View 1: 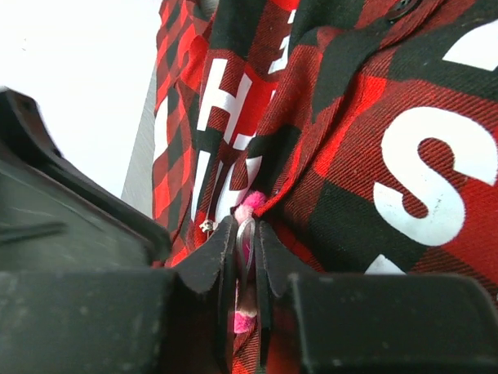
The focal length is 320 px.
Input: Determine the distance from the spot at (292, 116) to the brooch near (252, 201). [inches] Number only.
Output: 1.7
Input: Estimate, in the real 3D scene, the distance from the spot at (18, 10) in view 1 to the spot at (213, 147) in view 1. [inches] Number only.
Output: 18.6
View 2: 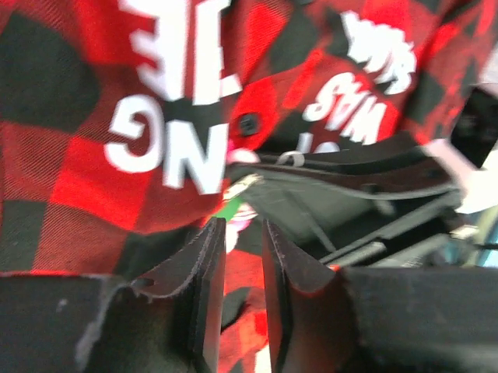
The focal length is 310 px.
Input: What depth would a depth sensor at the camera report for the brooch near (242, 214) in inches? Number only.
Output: 7.6
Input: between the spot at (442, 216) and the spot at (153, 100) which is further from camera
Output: spot at (442, 216)
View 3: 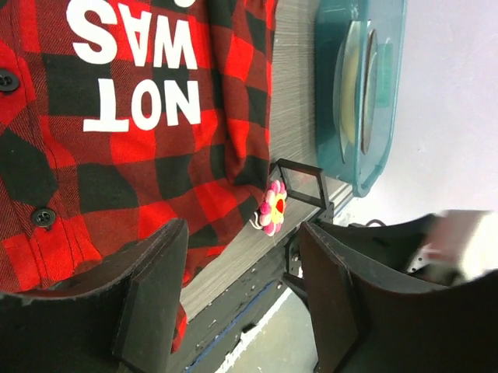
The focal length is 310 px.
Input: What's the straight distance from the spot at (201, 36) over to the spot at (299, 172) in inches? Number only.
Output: 8.8
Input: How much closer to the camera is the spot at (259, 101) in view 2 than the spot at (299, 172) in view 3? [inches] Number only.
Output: 10.0
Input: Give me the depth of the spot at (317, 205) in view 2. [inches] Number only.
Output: 7.0
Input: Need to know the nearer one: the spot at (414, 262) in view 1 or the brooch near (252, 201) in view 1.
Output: spot at (414, 262) in view 1
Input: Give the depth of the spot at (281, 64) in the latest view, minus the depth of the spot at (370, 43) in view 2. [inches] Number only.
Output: 7.5
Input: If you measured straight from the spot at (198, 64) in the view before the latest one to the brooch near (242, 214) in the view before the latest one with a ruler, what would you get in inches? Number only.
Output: 4.0
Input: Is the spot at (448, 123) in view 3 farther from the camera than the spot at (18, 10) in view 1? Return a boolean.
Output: true
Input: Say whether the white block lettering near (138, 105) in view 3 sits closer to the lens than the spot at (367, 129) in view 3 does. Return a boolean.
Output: true
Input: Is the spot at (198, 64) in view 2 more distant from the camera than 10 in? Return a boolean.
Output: false
